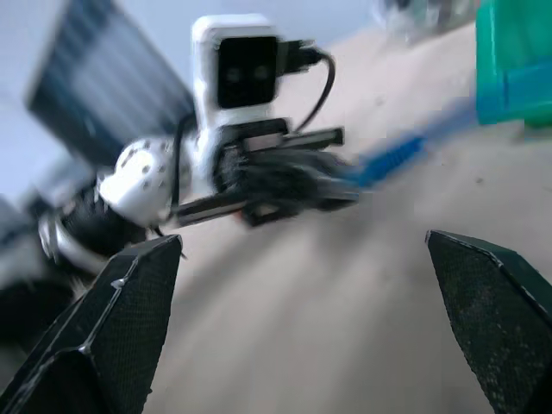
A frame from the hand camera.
Operator: Tell me how far into the scene the surface at column 285, row 183 sits, measured from the camera. (in inches)
Robot: 6.5
Operator: Can you tell me which is farther away, the surface at column 163, row 182 or the surface at column 122, row 268?
Robot: surface at column 163, row 182
Operator: Need depth of the surface at column 247, row 142 from the camera. (in inches)
Robot: 7.9
Operator: From the camera's point of view, is the surface at column 263, row 270 or the surface at column 460, row 311 farther away?
Robot: surface at column 263, row 270
Operator: What is the depth value of the surface at column 419, row 86, in inches?
Robot: 13.5
Operator: Could you tell me how far apart the surface at column 285, row 183 and the surface at column 263, row 270 really are, in inches?
Robot: 4.8
